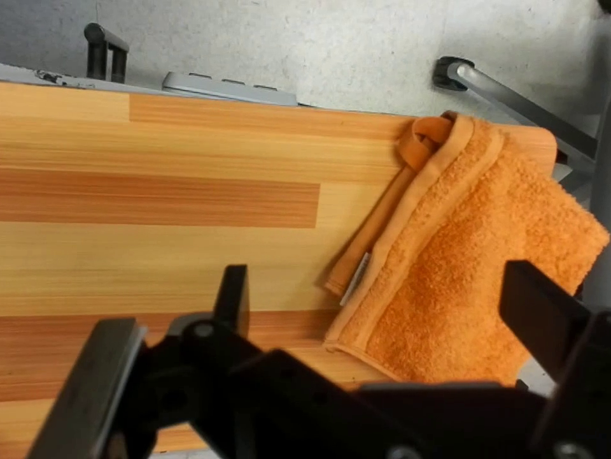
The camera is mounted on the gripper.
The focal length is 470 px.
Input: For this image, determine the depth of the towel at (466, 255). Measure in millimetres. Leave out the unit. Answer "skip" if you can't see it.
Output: 320
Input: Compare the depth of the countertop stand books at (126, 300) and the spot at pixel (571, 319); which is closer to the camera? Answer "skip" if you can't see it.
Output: skip
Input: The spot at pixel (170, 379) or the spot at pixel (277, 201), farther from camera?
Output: spot at pixel (277, 201)
